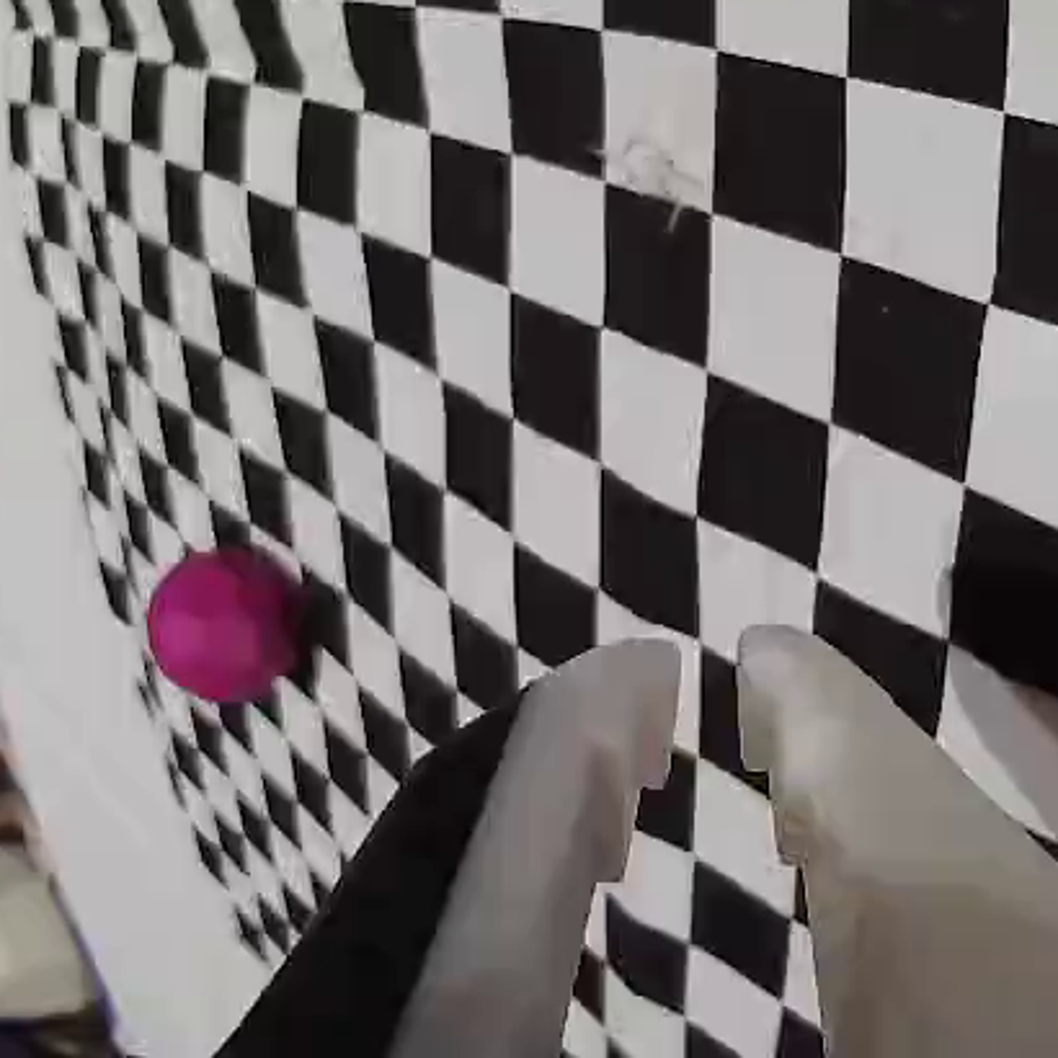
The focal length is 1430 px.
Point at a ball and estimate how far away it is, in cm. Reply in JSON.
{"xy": [223, 618], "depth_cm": 27.8}
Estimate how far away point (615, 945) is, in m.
0.234
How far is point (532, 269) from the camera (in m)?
0.195
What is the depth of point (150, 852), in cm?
48.1
